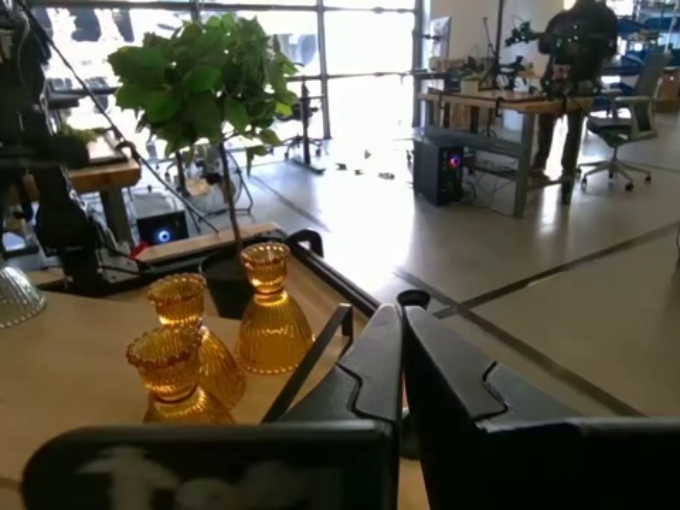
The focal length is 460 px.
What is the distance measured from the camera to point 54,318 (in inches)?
18.22

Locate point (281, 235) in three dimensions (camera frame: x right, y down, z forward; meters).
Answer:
(-0.122, -0.040, 0.983)

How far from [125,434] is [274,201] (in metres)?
4.14

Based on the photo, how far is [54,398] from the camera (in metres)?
0.35

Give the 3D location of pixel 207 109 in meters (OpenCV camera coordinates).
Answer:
(-0.146, -0.161, 0.521)

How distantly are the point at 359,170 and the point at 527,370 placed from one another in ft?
10.97

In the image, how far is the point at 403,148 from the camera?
502.5 centimetres

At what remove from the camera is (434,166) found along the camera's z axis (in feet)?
12.22

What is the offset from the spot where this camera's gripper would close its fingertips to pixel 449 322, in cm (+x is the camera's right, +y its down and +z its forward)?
(51.8, 30.9, 212.9)

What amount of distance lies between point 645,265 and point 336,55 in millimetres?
3652

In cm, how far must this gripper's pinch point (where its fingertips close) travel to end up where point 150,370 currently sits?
23.1

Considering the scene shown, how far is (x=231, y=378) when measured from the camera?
347mm

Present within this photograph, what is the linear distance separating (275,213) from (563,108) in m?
2.31

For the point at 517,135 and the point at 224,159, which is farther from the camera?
the point at 517,135

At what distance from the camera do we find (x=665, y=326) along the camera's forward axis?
2.11 m

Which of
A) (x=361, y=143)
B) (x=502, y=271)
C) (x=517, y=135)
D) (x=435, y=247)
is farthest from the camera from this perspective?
(x=361, y=143)

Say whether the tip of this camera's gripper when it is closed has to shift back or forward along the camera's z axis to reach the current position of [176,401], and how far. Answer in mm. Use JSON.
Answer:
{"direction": "forward", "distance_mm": 207}

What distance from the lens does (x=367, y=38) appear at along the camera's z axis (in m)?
4.93

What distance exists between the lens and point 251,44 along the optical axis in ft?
1.87

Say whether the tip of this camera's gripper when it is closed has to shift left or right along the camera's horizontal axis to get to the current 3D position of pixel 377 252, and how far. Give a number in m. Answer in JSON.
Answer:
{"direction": "right", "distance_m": 0.230}

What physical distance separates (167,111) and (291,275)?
41.9 centimetres

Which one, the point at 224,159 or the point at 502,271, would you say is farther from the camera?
the point at 502,271

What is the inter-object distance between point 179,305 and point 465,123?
4.12 metres

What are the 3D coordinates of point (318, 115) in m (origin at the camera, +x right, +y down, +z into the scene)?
(-0.241, -1.566, 5.222)

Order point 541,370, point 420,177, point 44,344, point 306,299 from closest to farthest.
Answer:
point 44,344
point 306,299
point 541,370
point 420,177

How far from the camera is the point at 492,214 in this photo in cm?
354.5
